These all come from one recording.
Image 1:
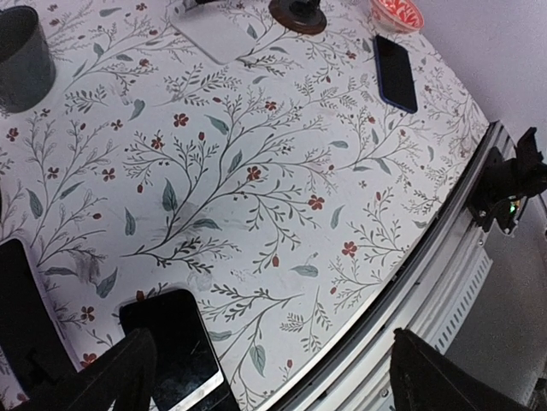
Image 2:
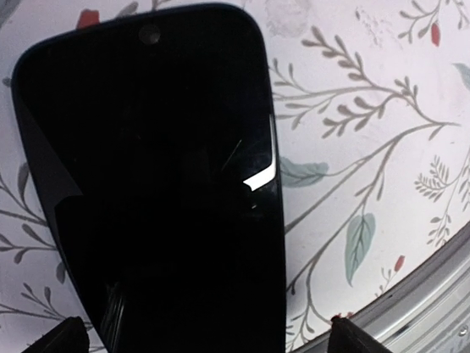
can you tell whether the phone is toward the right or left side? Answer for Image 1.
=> right
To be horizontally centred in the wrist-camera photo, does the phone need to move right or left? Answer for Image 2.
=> right
